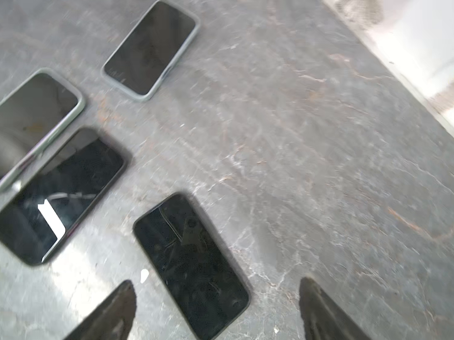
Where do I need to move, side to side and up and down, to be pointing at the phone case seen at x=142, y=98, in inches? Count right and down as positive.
-3.7, -2.0

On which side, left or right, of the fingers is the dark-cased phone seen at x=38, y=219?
left

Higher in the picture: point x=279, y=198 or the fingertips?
point x=279, y=198

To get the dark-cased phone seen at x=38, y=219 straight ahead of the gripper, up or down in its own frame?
down

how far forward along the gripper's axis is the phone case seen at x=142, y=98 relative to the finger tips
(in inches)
9.0

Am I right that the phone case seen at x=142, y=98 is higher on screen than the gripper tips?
yes

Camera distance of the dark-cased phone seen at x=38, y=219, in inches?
9.1

